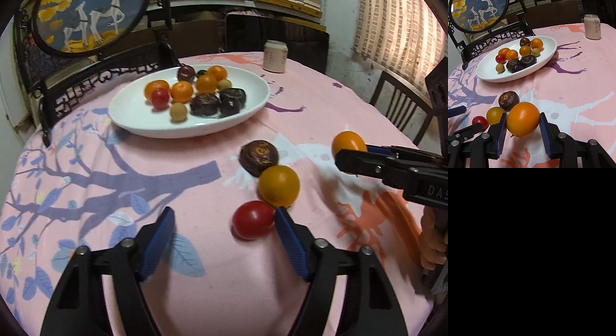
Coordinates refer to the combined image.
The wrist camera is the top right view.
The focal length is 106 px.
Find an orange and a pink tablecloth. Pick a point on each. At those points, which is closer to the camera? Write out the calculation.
Orange: pixel (523, 119), depth ≈ 10.6 cm
Pink tablecloth: pixel (594, 88), depth ≈ 16.5 cm
Comparison: 10.6 < 16.5
Answer: orange
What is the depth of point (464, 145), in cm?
6.9
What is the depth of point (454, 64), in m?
1.178
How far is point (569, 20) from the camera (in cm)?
85.5
